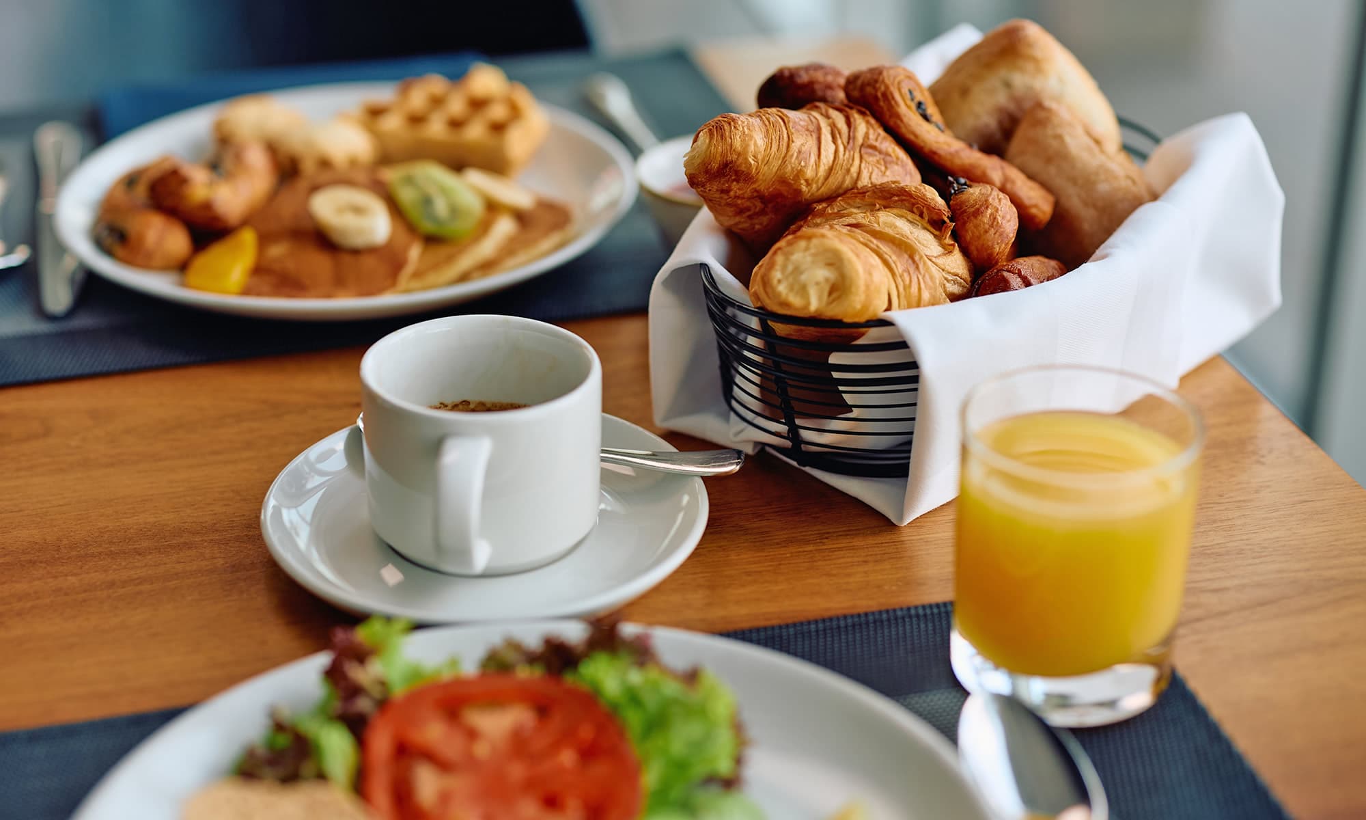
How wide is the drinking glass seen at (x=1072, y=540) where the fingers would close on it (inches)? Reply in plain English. roughly 2.6 inches
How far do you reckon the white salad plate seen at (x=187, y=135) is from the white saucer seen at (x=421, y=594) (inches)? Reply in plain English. That's roughly 18.3 inches.
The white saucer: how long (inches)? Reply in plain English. 5.3 inches, roughly.
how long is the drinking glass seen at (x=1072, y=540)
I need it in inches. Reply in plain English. That's around 4.0 inches.
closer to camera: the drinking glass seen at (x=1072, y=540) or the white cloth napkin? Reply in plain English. The drinking glass is closer.
